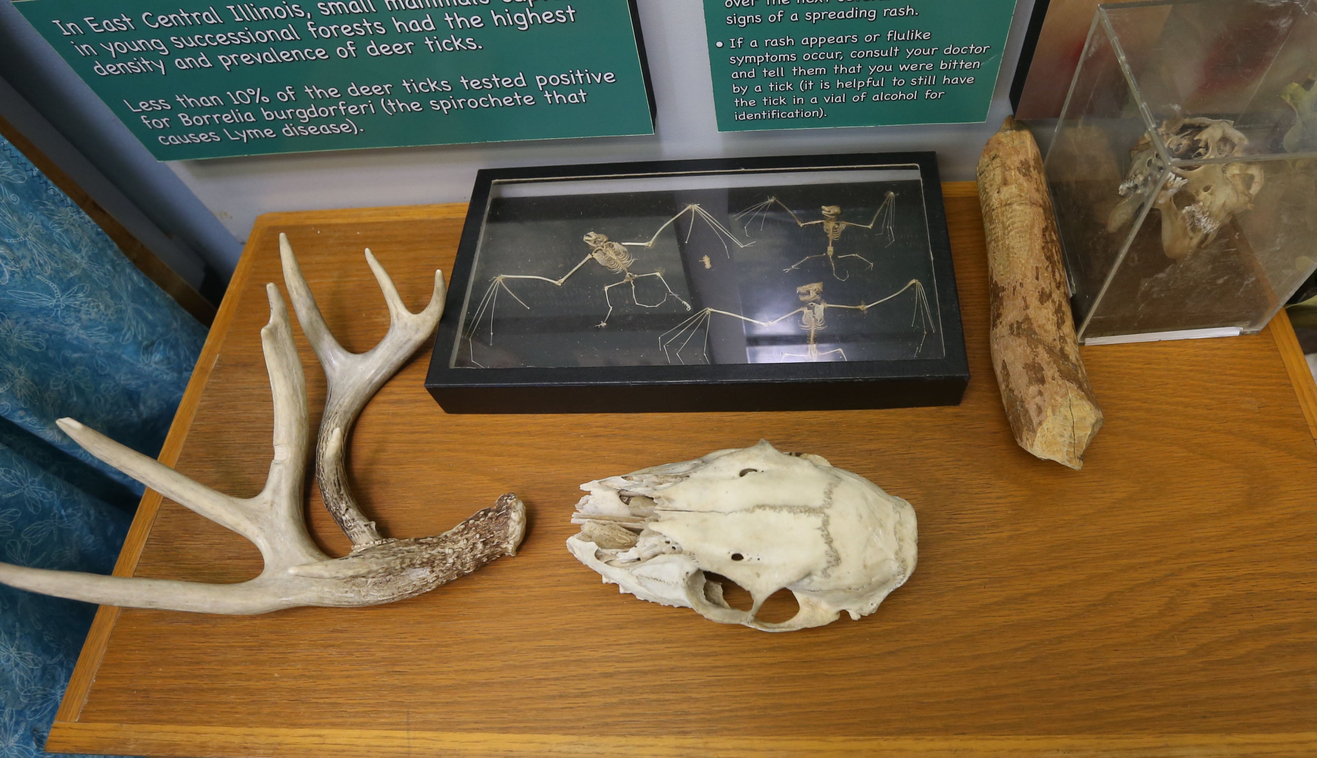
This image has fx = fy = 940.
Going straight from the deer skull at 749,536 to the black display case at 702,287 covers 229 mm.
Of the black display case at 702,287 and the deer skull at 749,536, the more remote from the camera is the black display case.
From where the picture was taken, the bat skeleton at 606,260 is about 764 mm away.
The real-world distance between the bat skeleton at 606,260 and the black case frame at 706,378 is approximately 149 mm.
Measured point to point, the surface at 472,451 and the surface at 184,448 are 246 mm apart.
Measured from the camera, the black case frame at 706,378 is 681 mm away.
The camera's distance to the surface at 472,451 comes out to 725 mm.
